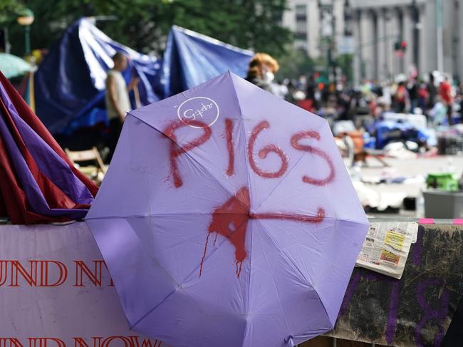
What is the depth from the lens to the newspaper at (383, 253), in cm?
489.1
